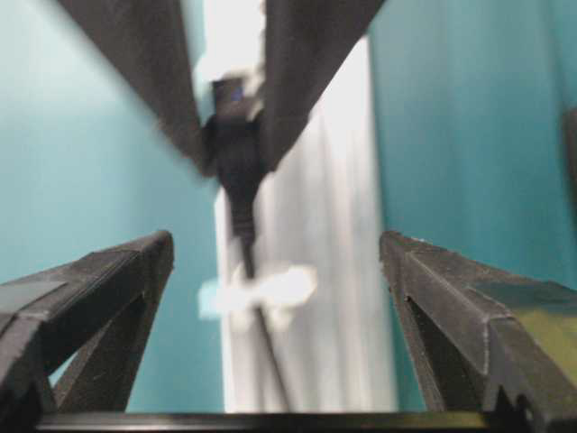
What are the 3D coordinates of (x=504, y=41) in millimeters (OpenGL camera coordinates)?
(102, 85, -271)

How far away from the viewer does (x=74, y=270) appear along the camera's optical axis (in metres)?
0.11

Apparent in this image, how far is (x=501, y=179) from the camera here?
26.1 centimetres

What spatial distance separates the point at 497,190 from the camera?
0.852 feet

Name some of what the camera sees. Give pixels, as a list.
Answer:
- USB cable (236, 172)
- threaded ring (270, 287)

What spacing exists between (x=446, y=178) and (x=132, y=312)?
6.74 inches

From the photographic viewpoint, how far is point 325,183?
0.23 m

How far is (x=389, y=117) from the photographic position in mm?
262

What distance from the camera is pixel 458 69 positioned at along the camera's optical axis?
10.53 inches

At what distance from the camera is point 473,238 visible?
0.838ft

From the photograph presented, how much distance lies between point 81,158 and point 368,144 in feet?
0.40

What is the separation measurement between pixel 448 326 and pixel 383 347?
0.12 meters

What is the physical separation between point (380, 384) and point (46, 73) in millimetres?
191

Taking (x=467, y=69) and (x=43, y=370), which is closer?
(x=43, y=370)

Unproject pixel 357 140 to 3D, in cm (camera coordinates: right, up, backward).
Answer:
(2.9, 3.4, -23.6)

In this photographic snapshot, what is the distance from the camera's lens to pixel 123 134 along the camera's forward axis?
25.2 centimetres

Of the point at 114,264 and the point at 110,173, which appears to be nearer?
the point at 114,264

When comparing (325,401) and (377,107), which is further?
(377,107)
